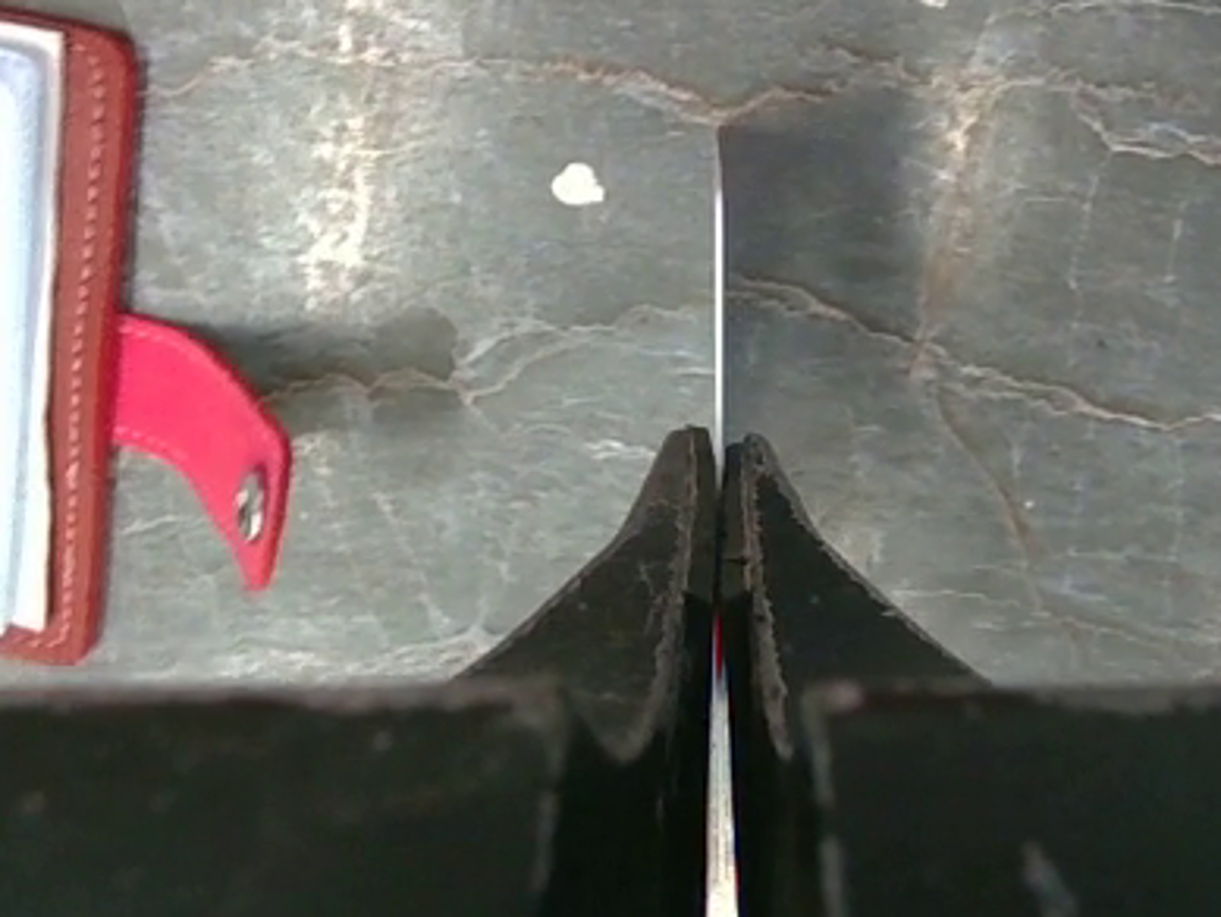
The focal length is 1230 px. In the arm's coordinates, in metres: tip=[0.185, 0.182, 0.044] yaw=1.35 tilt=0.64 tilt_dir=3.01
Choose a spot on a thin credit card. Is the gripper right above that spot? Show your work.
Thin credit card: at (717, 284)
Spot straight below the gripper: (735, 377)
Offset right in the image ≈ -0.002 m
Offset up in the image ≈ 0.014 m
Image right, in the arm's axes = (cos(yaw), sin(yaw)) = (cos(1.35), sin(1.35)) = (0.219, 0.976)
Image up, in the arm's axes = (-sin(yaw), cos(yaw)) = (-0.976, 0.219)
Move = offset right × image right + offset up × image up = -0.002 × (0.219, 0.976) + 0.014 × (-0.976, 0.219) = (-0.014, 0.001) m
Goal = tip + move = (0.185, 0.182) + (-0.014, 0.001) = (0.171, 0.183) m
Length of the move = √((-0.014)² + 0.001²) = 0.014 m
Lined up (within 0.02 m)? 0.014 < 0.02, so yes
